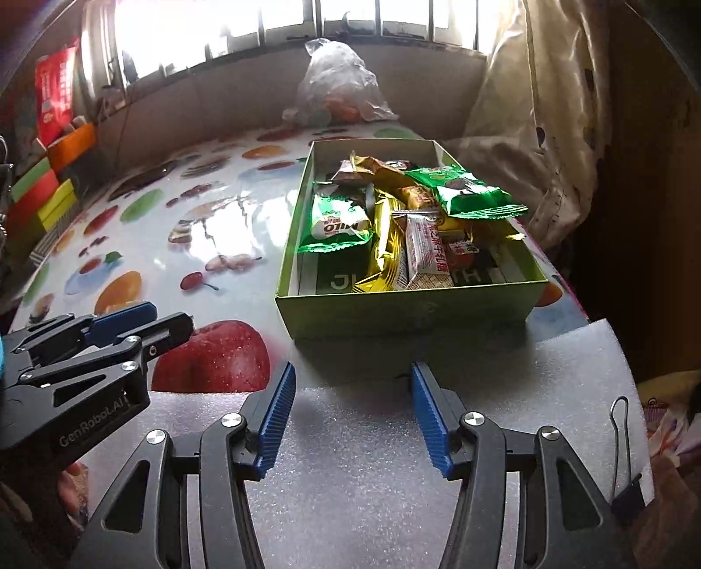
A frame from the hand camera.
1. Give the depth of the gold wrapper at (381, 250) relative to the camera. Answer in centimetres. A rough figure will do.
I'd estimate 16 centimetres.
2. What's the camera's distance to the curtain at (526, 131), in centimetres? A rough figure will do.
About 46 centimetres.
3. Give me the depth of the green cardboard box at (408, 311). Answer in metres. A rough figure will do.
Roughly 0.13 metres from the viewpoint.
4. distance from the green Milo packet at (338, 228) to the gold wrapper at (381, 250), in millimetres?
roughly 45 millimetres
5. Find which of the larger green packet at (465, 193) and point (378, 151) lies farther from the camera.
Point (378, 151) is further away.
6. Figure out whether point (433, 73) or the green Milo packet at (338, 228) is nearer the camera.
The green Milo packet at (338, 228) is nearer the lens.
